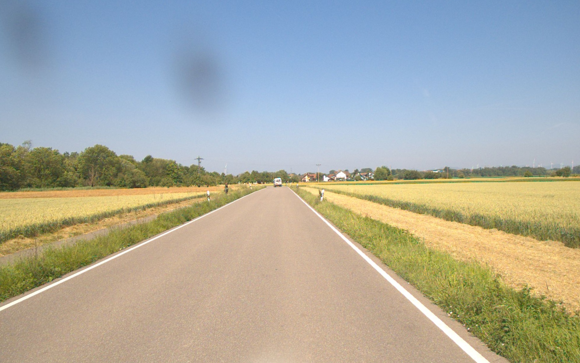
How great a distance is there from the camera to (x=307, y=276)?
27.4ft

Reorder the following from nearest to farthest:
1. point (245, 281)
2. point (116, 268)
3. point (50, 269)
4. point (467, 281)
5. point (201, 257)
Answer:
1. point (467, 281)
2. point (245, 281)
3. point (50, 269)
4. point (116, 268)
5. point (201, 257)

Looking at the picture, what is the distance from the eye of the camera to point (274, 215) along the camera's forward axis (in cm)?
2320

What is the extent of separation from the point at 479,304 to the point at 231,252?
21.7 ft

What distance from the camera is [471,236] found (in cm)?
1656

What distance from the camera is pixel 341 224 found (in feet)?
57.2

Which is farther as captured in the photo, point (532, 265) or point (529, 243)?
point (529, 243)

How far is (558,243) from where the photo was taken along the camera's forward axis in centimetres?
1492

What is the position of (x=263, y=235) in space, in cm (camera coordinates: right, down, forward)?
(-74, 147, 1459)

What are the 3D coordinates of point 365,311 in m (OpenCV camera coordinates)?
(0.92, 1.50, 6.19)

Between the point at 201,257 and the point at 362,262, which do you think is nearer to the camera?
the point at 362,262

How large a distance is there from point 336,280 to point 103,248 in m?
6.42

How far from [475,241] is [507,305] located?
10.6 meters

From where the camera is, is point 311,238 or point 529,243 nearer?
point 311,238

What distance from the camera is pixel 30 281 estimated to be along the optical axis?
818 cm

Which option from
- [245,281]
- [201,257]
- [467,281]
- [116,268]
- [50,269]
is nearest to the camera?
[467,281]

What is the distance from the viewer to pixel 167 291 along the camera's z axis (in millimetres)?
7357

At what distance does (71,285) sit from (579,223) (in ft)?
44.8

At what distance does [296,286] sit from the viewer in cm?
757

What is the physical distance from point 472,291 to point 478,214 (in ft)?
54.0

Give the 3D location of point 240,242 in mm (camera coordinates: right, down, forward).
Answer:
(-1242, 1474, 12844)

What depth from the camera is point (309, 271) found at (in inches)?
346

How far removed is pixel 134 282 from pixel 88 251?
10.6 feet
